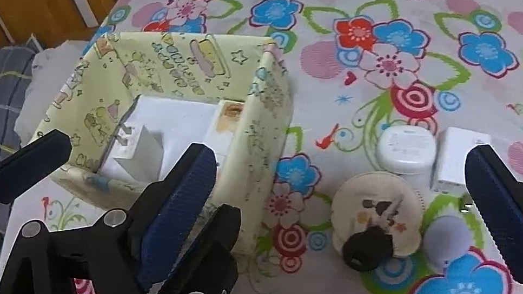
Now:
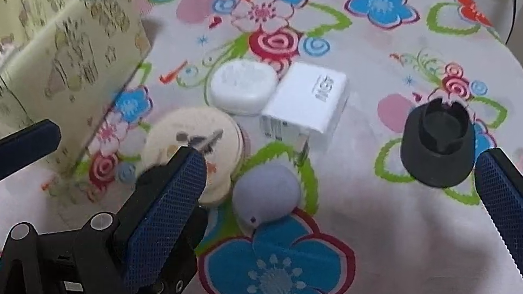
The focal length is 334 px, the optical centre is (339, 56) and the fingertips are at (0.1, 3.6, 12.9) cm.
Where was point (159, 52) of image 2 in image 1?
[303, 113]
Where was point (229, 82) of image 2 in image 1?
[399, 150]
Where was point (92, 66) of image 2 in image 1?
[268, 152]
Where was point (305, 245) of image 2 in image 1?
[479, 271]
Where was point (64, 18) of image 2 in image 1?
[249, 122]
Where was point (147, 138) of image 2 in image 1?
[332, 208]
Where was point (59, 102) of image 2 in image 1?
[252, 199]
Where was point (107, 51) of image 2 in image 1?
[275, 132]
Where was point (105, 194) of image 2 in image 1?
[302, 264]
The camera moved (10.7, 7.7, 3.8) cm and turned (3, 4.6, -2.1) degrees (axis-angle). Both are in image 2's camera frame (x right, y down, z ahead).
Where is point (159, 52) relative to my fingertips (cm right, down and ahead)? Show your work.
Same point in image 1: (303, 113)
Lens distortion: too large to triangulate
Depth ≈ 28.5 cm
Right of the camera ≈ -17.2 cm
Down from the camera ≈ -0.4 cm
Offset = (right, down, depth) − fingertips = (-17.2, -0.4, 28.5) − (0.1, 3.6, 12.9) = (-17.3, -4.0, 15.6) cm
Between the fingers? no
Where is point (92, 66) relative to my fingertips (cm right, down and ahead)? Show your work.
Same point in image 1: (268, 152)
Lens distortion: too large to triangulate
Depth ≈ 19.9 cm
Right of the camera ≈ -18.5 cm
Down from the camera ≈ 0.7 cm
Offset = (right, down, depth) − fingertips = (-18.5, 0.7, 19.9) − (0.1, 3.6, 12.9) = (-18.6, -2.9, 7.0) cm
Between the fingers? no
